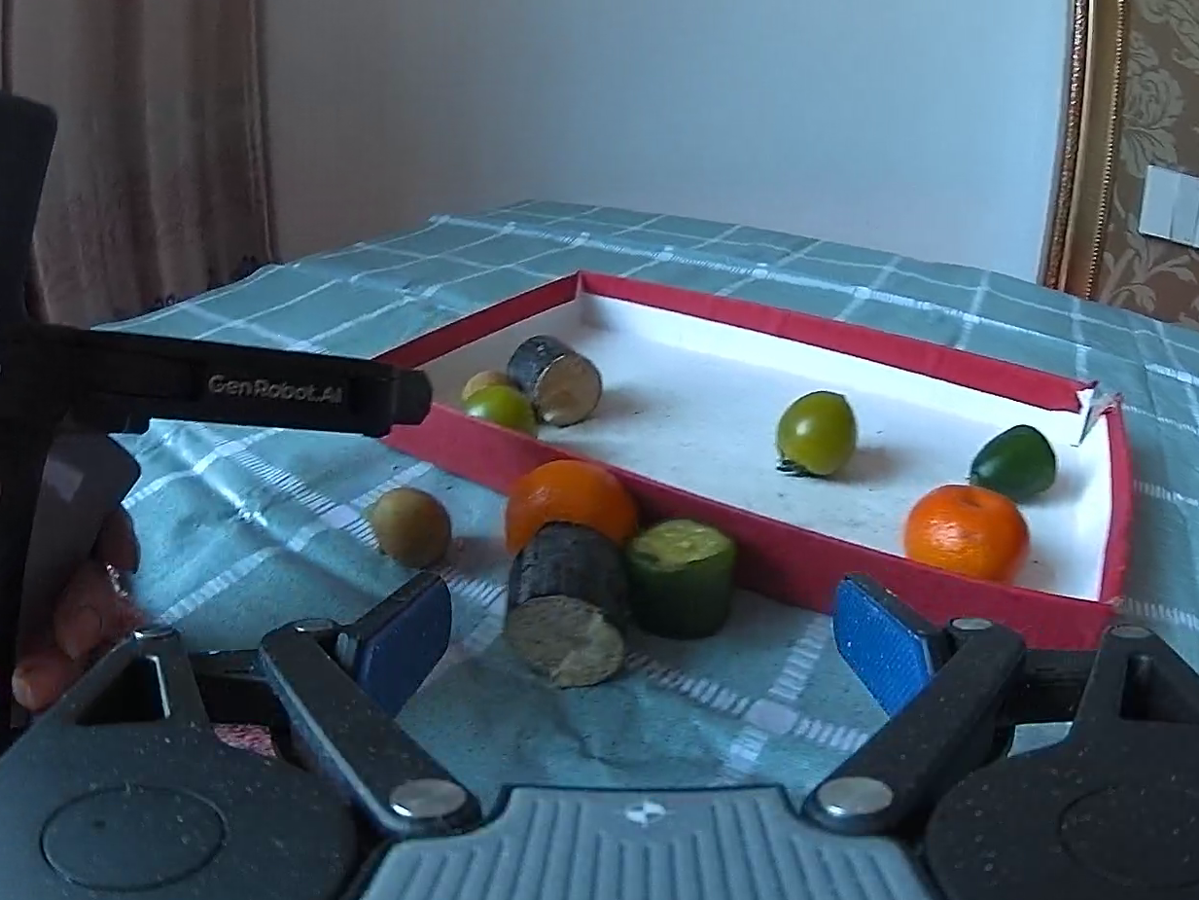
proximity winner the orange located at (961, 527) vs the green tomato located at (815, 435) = orange
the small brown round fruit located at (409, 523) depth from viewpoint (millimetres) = 238
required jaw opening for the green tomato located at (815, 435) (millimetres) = 33
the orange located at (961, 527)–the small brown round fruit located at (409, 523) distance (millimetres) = 185
